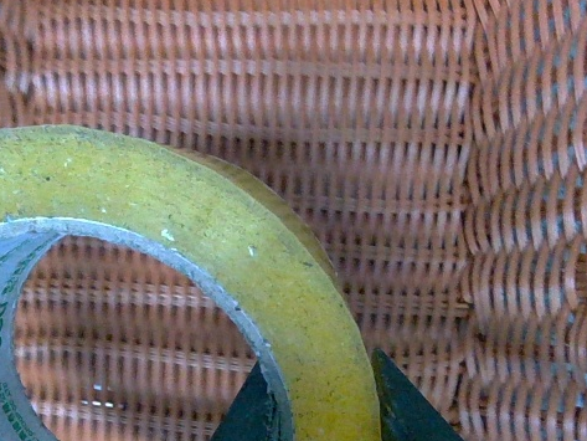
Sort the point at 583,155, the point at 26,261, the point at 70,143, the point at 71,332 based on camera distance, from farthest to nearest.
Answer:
1. the point at 71,332
2. the point at 583,155
3. the point at 26,261
4. the point at 70,143

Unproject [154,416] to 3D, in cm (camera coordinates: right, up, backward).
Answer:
(-4.9, -6.9, -16.8)

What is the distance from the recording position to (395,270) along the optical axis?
0.179 m

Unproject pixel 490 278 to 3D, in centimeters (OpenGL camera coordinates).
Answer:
(6.7, -2.0, -17.1)

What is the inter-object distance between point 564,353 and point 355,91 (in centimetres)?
11.0

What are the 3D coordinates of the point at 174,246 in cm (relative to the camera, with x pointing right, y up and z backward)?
(-1.9, -0.4, -7.8)

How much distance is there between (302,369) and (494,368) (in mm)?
111

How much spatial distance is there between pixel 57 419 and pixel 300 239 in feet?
0.447

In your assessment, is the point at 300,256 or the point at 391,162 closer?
the point at 300,256

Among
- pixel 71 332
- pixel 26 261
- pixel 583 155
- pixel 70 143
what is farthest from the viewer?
pixel 71 332

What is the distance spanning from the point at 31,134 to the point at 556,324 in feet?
0.483

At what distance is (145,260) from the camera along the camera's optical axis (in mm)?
176

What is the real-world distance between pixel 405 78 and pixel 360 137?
0.028m

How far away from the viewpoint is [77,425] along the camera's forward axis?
0.545 ft

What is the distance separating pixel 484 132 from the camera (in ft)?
0.594

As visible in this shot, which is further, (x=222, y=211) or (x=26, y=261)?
(x=26, y=261)

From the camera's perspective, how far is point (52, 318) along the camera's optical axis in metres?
0.171

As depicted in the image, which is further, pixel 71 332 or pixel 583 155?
pixel 71 332

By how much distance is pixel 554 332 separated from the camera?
0.495 feet

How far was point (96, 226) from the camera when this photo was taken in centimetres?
7.7

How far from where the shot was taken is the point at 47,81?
7.19 inches

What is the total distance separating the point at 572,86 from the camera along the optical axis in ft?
0.512

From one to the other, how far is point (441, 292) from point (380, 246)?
27mm
